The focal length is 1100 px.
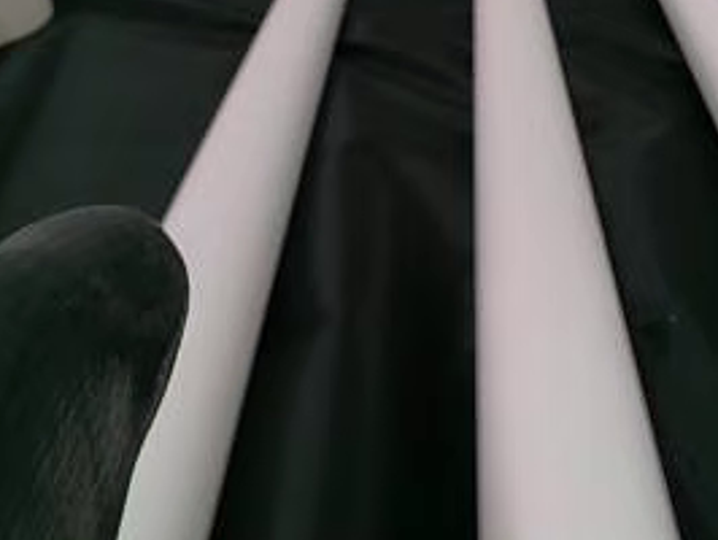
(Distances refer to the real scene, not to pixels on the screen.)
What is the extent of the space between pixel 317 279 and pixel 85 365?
22.5cm

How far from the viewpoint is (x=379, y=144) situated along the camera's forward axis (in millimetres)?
367

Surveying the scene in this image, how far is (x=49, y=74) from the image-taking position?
436 mm

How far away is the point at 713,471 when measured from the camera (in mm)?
228

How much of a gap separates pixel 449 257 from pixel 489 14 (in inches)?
4.38

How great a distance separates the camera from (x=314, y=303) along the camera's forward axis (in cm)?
29.5

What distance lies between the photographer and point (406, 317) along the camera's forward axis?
0.939 feet

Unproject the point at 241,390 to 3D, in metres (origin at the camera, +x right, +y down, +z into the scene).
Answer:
(-0.026, 0.026, 0.252)

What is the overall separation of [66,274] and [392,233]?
0.24 m

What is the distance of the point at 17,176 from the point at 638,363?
0.734 ft

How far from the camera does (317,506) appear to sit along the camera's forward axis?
237 mm

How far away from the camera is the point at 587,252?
238 mm

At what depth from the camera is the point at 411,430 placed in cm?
25.4

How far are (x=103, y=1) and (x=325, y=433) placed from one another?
0.30 meters

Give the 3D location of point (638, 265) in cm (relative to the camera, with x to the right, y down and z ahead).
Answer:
(7.5, -0.1, 29.1)

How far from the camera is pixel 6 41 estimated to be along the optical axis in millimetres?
460

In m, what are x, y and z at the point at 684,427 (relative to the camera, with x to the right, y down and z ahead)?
(0.071, 0.034, 0.240)
